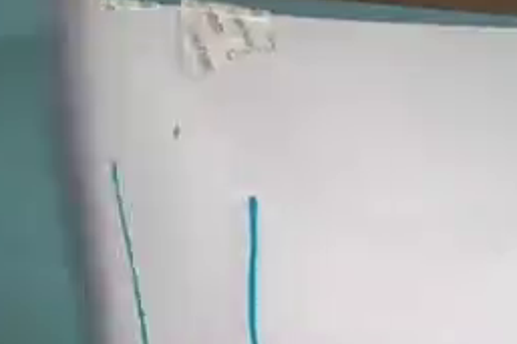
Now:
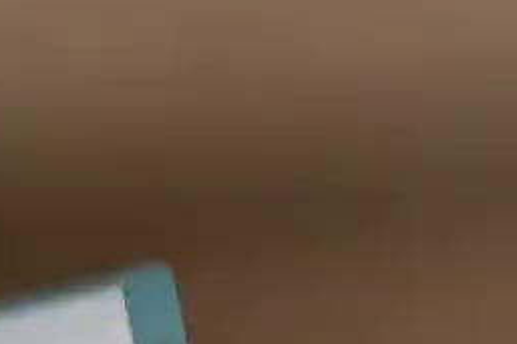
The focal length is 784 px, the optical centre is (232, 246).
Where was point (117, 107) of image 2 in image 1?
out of view
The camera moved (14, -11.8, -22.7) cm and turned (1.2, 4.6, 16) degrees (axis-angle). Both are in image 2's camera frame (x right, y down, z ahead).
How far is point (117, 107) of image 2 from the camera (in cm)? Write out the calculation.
Match in image 1: out of view, so can't triangulate
Depth by eye ≈ 49.0 cm
